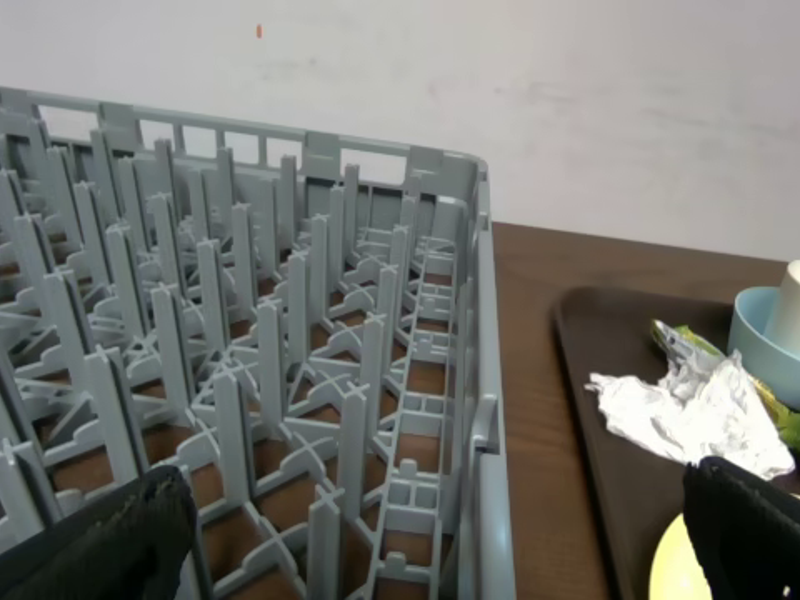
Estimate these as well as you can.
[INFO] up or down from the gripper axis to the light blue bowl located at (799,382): Down
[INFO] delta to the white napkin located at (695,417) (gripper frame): Right: 16.5cm; down: 14.1cm; forward: 19.9cm
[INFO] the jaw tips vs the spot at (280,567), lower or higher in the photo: Higher
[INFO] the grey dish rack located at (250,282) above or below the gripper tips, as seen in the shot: Above
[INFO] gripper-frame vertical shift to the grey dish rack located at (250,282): Down: 8.7cm
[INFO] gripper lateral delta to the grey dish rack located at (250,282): Left: 13.0cm
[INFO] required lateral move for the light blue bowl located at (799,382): Right
